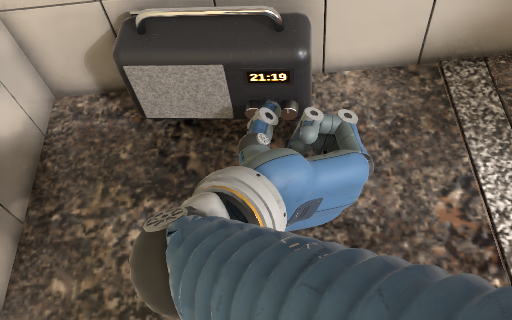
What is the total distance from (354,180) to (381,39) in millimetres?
306

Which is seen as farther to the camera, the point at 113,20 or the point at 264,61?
the point at 113,20

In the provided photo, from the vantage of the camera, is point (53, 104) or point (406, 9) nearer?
point (406, 9)

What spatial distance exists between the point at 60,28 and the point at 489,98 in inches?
24.63

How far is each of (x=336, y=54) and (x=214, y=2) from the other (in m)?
0.206

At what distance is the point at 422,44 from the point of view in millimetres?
727

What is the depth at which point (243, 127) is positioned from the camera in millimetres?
714

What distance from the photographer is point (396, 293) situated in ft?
0.597

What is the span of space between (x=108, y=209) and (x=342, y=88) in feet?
1.279

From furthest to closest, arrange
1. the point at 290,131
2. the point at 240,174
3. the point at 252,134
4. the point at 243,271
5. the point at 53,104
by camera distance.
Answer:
the point at 53,104
the point at 290,131
the point at 252,134
the point at 240,174
the point at 243,271

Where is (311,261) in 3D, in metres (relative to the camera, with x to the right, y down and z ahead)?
(0.027, 0.049, 0.230)

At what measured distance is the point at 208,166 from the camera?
68.3 cm

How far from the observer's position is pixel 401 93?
72.0 centimetres

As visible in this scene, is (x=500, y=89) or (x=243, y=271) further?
(x=500, y=89)

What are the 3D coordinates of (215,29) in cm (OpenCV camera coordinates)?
(-5.2, -16.7, 60.9)

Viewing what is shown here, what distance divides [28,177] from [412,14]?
595 millimetres

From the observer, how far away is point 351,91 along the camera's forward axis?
73.1cm

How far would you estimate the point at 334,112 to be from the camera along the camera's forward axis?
28.08 inches

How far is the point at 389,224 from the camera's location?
24.01 inches

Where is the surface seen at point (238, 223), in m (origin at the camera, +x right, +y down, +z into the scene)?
(-0.011, 0.041, 0.306)

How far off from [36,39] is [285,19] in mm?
362

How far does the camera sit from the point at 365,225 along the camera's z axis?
612 mm

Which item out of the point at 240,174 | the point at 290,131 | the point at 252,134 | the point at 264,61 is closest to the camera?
the point at 240,174
